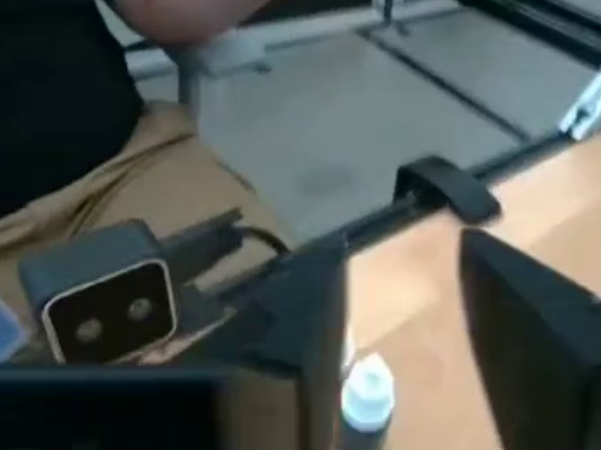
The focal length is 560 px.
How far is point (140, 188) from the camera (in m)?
0.607
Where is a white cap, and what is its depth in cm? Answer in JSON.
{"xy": [369, 385], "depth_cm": 17.9}
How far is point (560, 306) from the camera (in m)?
0.072
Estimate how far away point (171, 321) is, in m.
0.215
